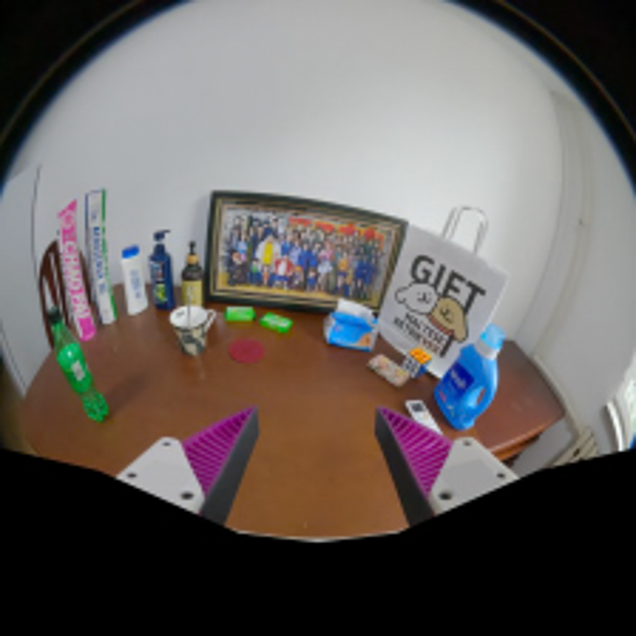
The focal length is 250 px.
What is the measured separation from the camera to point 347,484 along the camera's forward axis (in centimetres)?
35.4

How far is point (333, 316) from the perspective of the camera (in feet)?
2.190

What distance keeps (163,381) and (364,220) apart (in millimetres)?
707

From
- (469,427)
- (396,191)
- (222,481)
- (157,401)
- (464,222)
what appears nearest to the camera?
(222,481)

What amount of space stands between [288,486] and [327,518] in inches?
3.39

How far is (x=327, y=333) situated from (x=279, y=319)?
144mm

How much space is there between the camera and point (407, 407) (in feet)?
1.704

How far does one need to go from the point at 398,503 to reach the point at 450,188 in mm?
946

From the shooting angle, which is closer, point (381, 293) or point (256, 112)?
point (256, 112)

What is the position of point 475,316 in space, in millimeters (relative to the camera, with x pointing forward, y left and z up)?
(521, -385, 1)

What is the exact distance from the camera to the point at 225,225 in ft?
2.244

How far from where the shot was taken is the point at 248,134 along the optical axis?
0.581 m

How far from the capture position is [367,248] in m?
0.767

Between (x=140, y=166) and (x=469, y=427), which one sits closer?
(x=469, y=427)

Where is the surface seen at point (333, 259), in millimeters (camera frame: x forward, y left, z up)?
(766, -47, 180)

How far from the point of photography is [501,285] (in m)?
0.457

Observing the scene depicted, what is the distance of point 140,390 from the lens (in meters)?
0.413

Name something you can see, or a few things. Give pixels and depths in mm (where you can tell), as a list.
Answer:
- blue jug (475, 379): 447 mm
- white gift bag (438, 299): 596 mm
- cup (194, 325)
- green bottle (78, 379)
